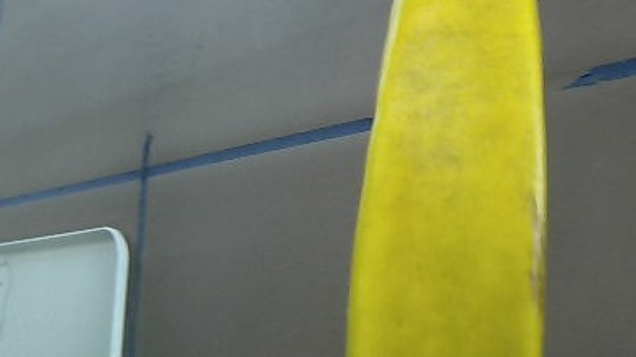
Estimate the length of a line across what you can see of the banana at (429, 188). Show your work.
Physical span ≈ 3.1 cm
Edge pixels: (363, 186), (545, 192)
Span in pixels = sqrt((545 - 363)^2 + (192 - 186)^2) = 182 px
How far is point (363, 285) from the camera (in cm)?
12.5
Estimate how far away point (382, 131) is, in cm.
13.2
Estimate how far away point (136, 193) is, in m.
0.72
